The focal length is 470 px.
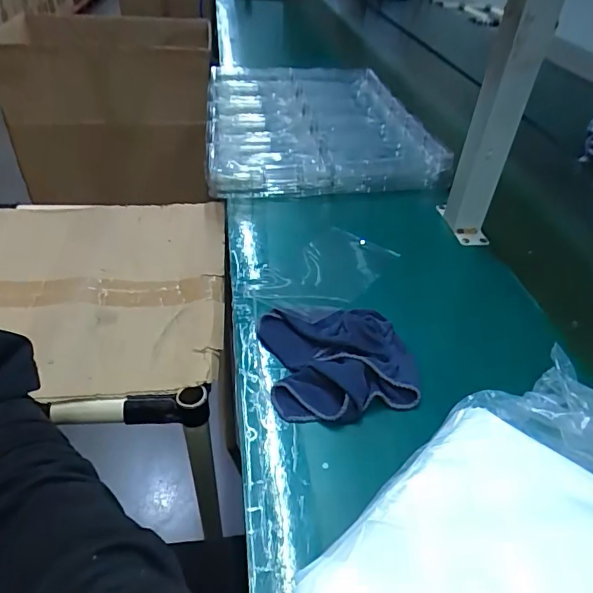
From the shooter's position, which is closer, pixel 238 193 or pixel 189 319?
pixel 189 319

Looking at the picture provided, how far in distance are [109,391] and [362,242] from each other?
13.75 inches

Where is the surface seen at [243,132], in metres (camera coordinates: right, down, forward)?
(-0.094, -0.289, 0.822)

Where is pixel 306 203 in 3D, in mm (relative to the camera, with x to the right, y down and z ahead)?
(15, -139, 694)

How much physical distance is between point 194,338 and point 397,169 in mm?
404

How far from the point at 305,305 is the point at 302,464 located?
0.175 metres

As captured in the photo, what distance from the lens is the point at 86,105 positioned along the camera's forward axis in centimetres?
113.1

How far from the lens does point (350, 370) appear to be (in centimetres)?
43.5

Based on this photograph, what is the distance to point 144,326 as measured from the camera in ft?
1.794

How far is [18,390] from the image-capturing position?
28.1cm

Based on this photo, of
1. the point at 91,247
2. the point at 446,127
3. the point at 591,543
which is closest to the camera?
the point at 591,543

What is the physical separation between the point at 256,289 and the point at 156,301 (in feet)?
0.453

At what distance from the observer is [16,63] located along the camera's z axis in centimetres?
109.7

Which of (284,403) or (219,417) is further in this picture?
(219,417)

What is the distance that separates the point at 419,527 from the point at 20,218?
67.6 centimetres

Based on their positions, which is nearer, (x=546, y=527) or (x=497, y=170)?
(x=546, y=527)

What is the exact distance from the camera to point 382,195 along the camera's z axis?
71.1 centimetres

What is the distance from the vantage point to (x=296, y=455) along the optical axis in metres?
0.384

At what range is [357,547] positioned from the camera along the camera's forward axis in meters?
0.300

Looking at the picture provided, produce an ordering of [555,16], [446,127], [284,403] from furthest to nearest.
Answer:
[446,127], [555,16], [284,403]

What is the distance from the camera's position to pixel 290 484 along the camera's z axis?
36.4 cm

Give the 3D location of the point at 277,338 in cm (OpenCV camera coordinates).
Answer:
(-2.0, 4.3, 47.5)

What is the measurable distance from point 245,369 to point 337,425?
0.105 metres
